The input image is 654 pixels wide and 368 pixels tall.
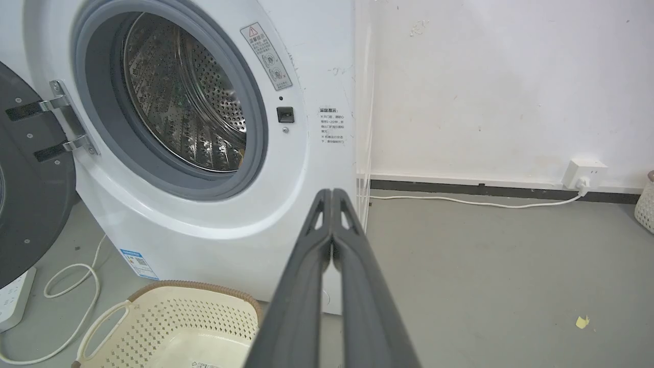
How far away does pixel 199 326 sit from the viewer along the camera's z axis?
57.4 cm

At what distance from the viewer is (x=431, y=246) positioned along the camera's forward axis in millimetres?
760

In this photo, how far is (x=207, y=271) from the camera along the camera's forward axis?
0.590 metres

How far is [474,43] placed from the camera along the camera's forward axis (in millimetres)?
666

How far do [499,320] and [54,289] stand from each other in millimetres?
1260

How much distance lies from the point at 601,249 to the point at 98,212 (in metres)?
1.349

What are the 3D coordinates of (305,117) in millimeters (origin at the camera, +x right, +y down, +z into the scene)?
(-31, -113, 335)

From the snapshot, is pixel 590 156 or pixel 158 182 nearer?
pixel 158 182

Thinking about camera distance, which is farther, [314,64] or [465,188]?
[465,188]

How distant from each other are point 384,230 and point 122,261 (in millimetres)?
876

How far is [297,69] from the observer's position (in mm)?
302

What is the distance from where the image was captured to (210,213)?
0.503m

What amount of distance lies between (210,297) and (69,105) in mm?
446

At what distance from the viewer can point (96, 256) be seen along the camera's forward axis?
83.3 cm

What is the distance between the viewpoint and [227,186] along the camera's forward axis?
454 mm

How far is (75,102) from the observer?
435mm

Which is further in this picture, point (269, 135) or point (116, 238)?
point (116, 238)

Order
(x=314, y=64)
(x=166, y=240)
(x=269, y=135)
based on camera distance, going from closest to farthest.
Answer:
(x=314, y=64)
(x=269, y=135)
(x=166, y=240)

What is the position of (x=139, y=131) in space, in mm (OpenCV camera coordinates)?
(-400, -148, 520)

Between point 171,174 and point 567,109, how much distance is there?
107.5 centimetres

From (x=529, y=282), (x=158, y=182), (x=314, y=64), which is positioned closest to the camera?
(x=314, y=64)

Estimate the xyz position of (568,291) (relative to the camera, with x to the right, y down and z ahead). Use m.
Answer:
(0.608, 0.229, 0.609)

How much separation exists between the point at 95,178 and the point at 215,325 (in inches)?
16.07
